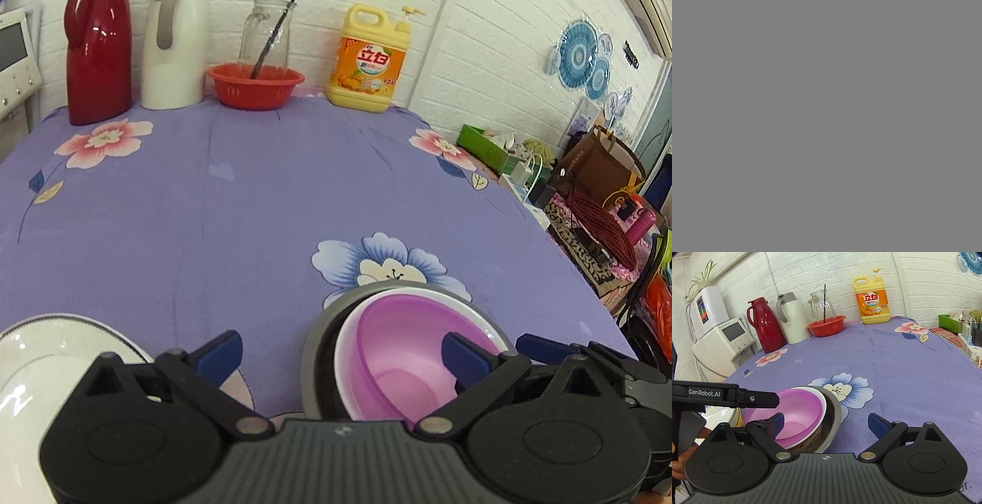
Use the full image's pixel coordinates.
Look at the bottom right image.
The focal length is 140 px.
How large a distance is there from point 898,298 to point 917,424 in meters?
0.714

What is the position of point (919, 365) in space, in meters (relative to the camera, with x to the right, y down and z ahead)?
(0.188, -0.026, 0.252)

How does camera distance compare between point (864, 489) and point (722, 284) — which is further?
point (722, 284)

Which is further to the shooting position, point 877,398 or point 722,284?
point 722,284

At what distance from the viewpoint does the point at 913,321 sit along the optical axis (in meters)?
0.514

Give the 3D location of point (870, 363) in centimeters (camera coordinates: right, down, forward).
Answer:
(9.7, -3.2, 31.2)

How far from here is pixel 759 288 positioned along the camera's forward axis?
676mm

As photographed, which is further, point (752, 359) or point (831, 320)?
point (752, 359)

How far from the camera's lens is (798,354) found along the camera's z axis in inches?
20.36

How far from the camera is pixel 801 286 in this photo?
0.657 m

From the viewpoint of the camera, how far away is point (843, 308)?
0.699 m

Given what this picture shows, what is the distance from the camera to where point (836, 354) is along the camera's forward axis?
1.357 feet

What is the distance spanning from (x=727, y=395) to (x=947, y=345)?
0.449m

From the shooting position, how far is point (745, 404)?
0.122m

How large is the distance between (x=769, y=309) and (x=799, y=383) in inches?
21.16

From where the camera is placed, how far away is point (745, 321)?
31.19 inches

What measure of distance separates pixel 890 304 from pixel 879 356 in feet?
1.656
